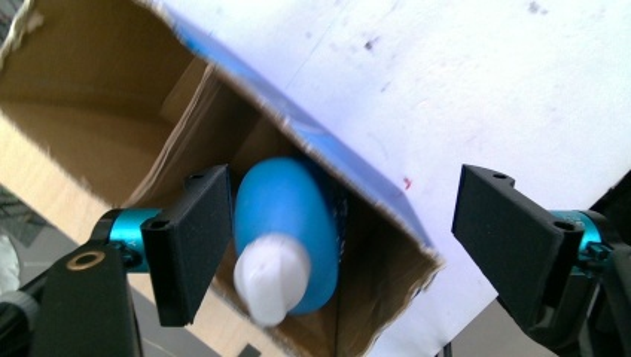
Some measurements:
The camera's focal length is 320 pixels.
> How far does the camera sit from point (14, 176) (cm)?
Approx. 38.7 cm
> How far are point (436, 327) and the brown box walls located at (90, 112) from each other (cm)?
Approx. 37.9 cm
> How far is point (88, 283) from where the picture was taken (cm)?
Approx. 5.6 cm
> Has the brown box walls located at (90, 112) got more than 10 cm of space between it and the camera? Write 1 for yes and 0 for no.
1
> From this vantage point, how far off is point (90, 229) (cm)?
Approx. 38.9 cm
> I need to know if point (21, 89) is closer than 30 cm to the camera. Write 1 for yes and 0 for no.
1
